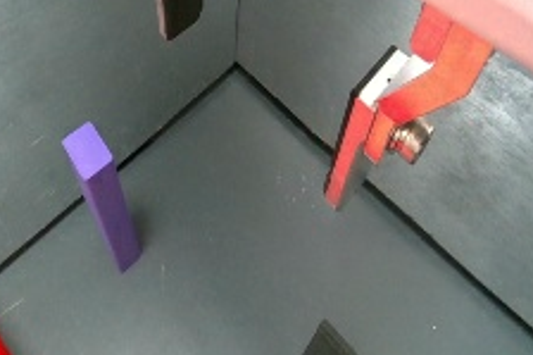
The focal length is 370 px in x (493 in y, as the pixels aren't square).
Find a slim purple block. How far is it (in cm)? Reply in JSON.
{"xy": [93, 163], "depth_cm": 23.3}
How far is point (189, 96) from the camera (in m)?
0.39
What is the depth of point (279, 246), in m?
0.32
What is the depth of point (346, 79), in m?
0.35
